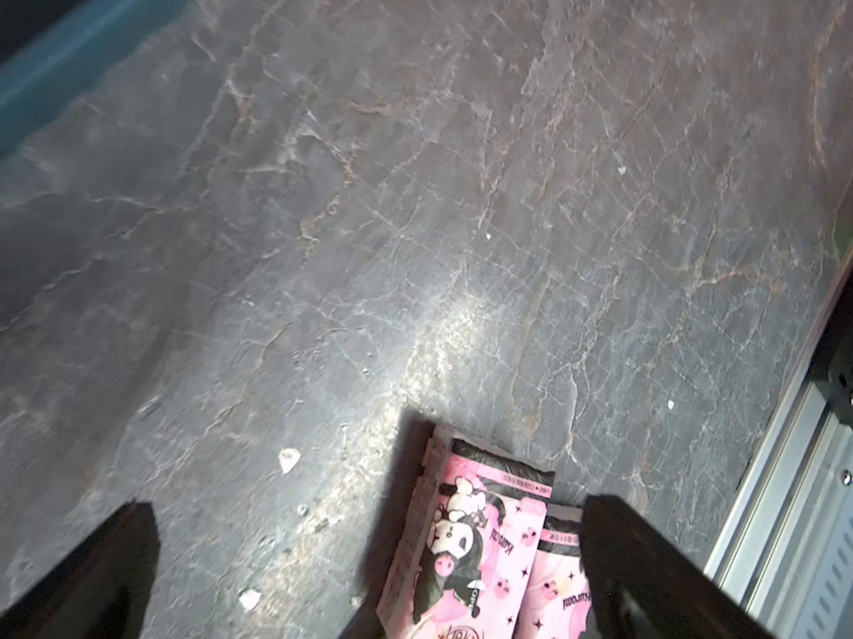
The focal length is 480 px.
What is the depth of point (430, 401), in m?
0.212
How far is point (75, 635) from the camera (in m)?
0.070
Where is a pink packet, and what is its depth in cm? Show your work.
Pixel: (477, 508)
Edges: (403, 532), (530, 571)
Apparent span = sqrt((530 - 403)^2 + (571 - 532)^2) = 133 px
Physical span ≈ 5.3 cm
Depth = focal length * physical span / apparent span = 480 * 5.3 / 133 = 19.1 cm
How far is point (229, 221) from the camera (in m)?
0.182
